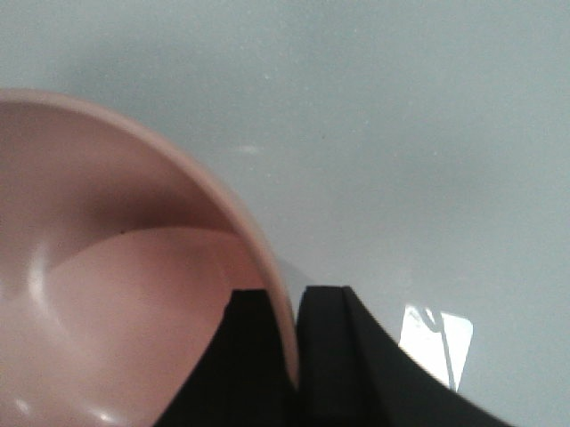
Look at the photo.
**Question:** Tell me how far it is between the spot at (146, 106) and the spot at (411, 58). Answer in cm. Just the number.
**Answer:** 12.3

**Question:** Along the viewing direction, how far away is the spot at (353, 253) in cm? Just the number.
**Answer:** 19.3

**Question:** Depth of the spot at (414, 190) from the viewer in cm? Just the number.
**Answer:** 19.0

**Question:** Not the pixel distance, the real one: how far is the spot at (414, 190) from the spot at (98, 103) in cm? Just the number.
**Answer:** 15.4

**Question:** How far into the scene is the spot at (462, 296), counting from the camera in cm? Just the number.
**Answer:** 18.8

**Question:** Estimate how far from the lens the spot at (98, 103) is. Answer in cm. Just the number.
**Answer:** 21.3

